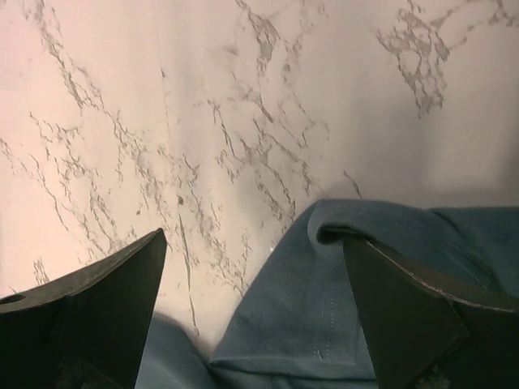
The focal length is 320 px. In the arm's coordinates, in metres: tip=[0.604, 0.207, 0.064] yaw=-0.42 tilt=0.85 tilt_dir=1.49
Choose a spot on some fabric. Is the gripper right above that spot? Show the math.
Fabric: at (294, 335)
Spot straight below the gripper: (280, 224)
Error right in the image ≈ 0.013 m
Error up in the image ≈ -0.061 m
Image right, in the arm's axes = (cos(yaw), sin(yaw)) = (cos(-0.42), sin(-0.42)) = (0.913, -0.408)
Image up, in the arm's axes = (-sin(yaw), cos(yaw)) = (0.408, 0.913)
Move = error right × image right + error up × image up = 0.013 × (0.913, -0.408) + (-0.061) × (0.408, 0.913) = (-0.013, -0.061) m
Target = tip + move = (0.604, 0.207) + (-0.013, -0.061) = (0.591, 0.146) m
Length of the move = √((-0.013)² + (-0.061)²) = 0.062 m
Lined up (within 0.02 m)? 0.062 ≥ 0.02, so no
